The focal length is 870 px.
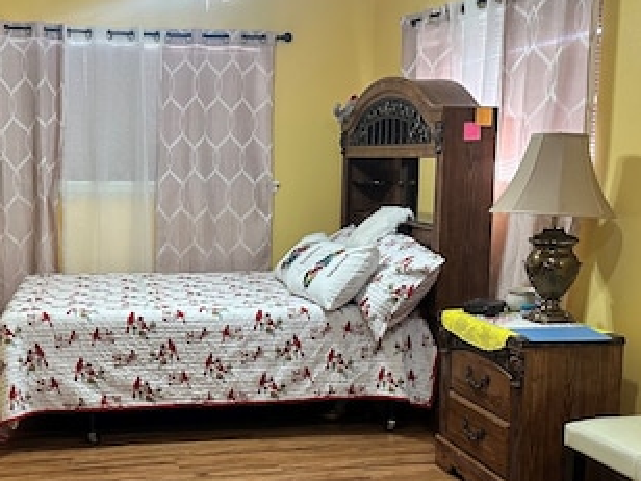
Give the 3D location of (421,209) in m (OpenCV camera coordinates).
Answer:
(0.56, -0.17, 5.00)

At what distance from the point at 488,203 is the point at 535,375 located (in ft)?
3.73

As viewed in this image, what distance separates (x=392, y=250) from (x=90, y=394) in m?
1.56

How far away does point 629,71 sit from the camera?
3.44 metres

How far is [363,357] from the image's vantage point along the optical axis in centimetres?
410

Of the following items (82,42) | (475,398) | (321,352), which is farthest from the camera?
(82,42)

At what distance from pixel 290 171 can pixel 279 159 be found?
0.11 m

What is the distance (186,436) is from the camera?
402 cm

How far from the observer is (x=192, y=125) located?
546 cm

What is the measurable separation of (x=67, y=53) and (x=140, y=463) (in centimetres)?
270

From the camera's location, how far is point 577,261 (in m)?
3.47

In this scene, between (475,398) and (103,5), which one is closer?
(475,398)

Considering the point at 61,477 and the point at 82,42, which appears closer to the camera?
the point at 61,477

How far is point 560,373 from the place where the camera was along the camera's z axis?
314 cm

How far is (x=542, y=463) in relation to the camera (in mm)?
3139

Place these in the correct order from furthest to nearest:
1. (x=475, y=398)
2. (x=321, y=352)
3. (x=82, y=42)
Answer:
(x=82, y=42) > (x=321, y=352) > (x=475, y=398)

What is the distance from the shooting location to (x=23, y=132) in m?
5.13

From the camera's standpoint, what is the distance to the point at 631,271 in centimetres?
341

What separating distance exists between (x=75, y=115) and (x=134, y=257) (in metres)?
0.95

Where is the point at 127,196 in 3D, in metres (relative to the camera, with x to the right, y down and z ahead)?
(-1.22, -0.27, 5.41)

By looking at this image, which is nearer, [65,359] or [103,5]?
[65,359]

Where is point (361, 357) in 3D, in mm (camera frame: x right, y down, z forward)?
(186, 551, 4097)

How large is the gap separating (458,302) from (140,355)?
1.47 m
